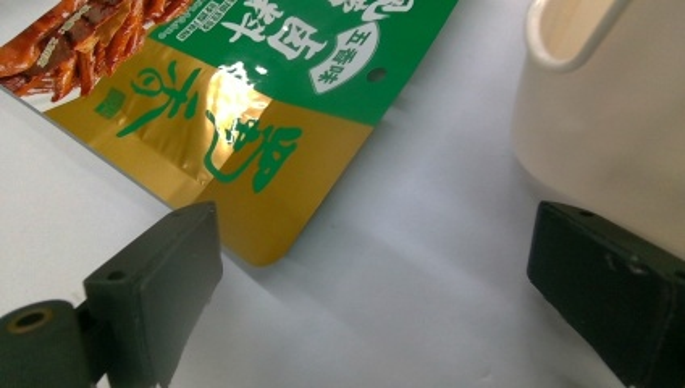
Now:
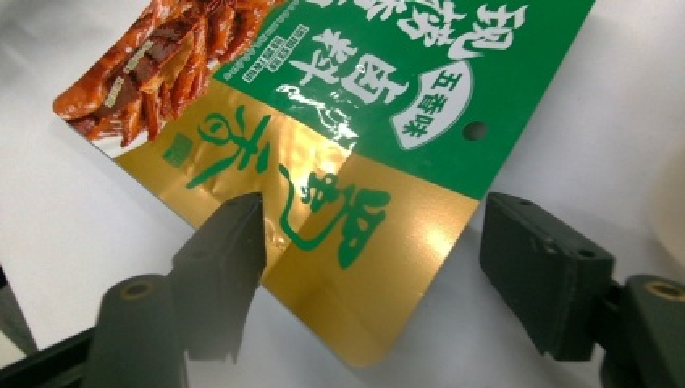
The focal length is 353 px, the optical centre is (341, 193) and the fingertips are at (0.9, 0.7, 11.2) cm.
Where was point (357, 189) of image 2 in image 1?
[275, 129]
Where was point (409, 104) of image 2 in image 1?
[326, 58]
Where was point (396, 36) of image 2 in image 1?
[319, 2]
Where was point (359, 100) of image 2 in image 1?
[283, 56]
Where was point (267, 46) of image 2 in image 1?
[202, 9]
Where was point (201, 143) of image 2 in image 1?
[133, 95]
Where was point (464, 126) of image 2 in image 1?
[368, 72]
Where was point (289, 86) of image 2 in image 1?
[220, 43]
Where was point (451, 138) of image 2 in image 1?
[357, 82]
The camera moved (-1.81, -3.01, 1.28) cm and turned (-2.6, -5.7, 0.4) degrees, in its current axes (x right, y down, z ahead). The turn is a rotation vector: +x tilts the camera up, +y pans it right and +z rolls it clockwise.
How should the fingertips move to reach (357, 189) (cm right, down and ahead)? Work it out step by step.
In image 1: (275, 129)
Lens distortion: small
With the camera's turn undone = (275, 129) rotated by (2.6, 5.7, -0.4) degrees = (310, 114)
Shift in y = 114 − 189 = -75 px
Pixels from centre = 114 − 193 = -79 px
Depth = (focal length × move down − pixels from centre × move ahead) / shift = (353 × (-3.01) − (-79) × 1.28) / (-75) = (-1062.53 − (-101.12)) / (-75) = -961.41 / (-75) = 12.8 cm
Right of the camera = (x − centre x) × depth / focal length = (357 − 341) × 12.8 / 353 = 0.6 cm
Down from the camera = (y − centre y) × depth / focal length = (189 − 193) × 12.8 / 353 = -0.1 cm
Offset = (right, down, depth) − fingertips = (0.6, -0.1, 12.8) − (0.9, 0.7, 11.2) = (-0.3, -0.8, 1.6) cm
Between the fingers? no
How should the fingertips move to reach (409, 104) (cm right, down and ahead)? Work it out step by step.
In image 1: (326, 58)
Lens distortion: small
With the camera's turn undone = (326, 58) rotated by (2.6, 5.7, -0.4) degrees = (360, 39)
Shift in y = 39 − 104 = -65 px
Pixels from centre = 39 − 193 = -154 px
Depth = (focal length × move down − pixels from centre × move ahead) / shift = (353 × (-3.01) − (-154) × 1.28) / (-65) = (-1062.53 − (-197.12)) / (-65) = -865.41 / (-65) = 13.3 cm
Right of the camera = (x − centre x) × depth / focal length = (409 − 341) × 13.3 / 353 = 2.6 cm
Down from the camera = (y − centre y) × depth / focal length = (104 − 193) × 13.3 / 353 = -3.4 cm
Offset = (right, down, depth) − fingertips = (2.6, -3.4, 13.3) − (0.9, 0.7, 11.2) = (1.7, -4.1, 2.1) cm
Between the fingers? no
